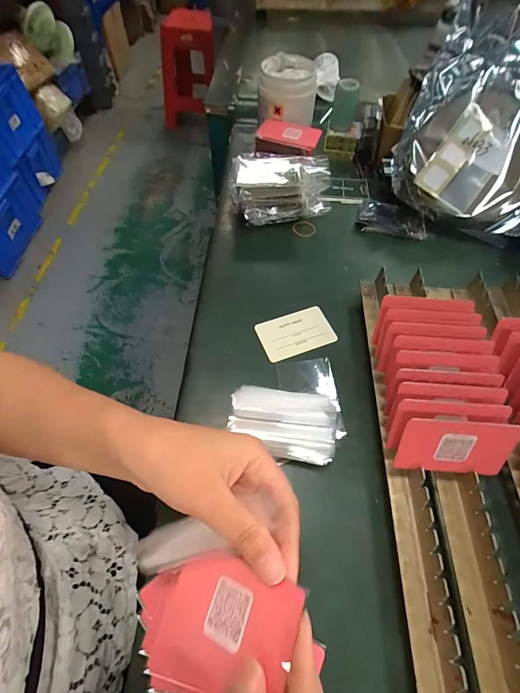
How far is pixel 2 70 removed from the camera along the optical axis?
4.847 feet

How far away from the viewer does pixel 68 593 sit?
29.5 cm

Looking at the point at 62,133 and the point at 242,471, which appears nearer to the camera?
the point at 242,471

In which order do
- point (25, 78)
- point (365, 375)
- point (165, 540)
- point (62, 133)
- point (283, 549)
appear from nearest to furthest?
point (283, 549) < point (165, 540) < point (365, 375) < point (25, 78) < point (62, 133)

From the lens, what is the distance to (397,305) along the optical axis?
0.308 metres

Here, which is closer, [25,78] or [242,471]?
[242,471]

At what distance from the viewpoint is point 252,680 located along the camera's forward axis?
0.543 feet

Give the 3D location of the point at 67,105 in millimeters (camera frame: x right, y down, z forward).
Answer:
(-1031, -1295, 1806)

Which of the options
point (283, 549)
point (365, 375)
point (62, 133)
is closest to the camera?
point (283, 549)

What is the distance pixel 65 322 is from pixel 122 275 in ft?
0.994

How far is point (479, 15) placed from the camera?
1.427 ft

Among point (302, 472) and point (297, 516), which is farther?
point (302, 472)

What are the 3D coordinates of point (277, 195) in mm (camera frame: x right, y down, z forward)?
(23, -205, 458)

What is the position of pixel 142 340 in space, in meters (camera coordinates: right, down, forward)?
(-0.429, -0.021, 1.229)

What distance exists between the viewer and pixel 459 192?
1.470 feet

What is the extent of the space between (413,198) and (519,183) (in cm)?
12.6

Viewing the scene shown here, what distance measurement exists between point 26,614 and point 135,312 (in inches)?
45.88

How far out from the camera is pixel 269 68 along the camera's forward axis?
561mm

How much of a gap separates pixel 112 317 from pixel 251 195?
1.048 m

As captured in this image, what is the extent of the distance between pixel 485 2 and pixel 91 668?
84.8 cm

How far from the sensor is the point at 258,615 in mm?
188

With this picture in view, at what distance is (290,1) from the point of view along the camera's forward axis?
91.4 centimetres

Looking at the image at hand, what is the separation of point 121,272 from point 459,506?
1.475 metres
